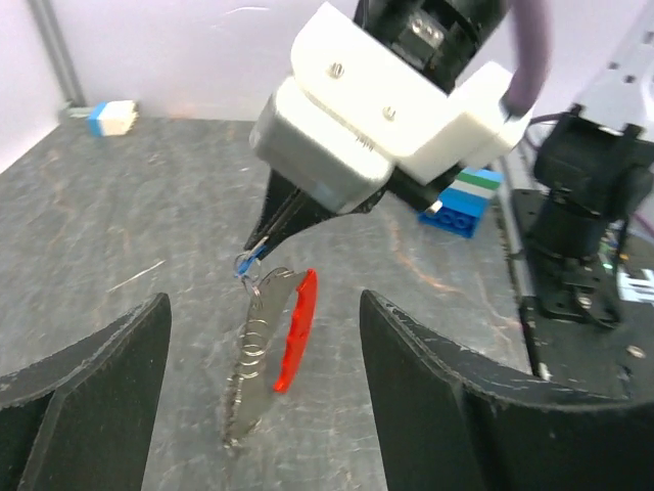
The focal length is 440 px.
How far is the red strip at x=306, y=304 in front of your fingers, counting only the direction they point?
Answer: 3.7 in.
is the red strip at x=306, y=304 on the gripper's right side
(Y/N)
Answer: Y.
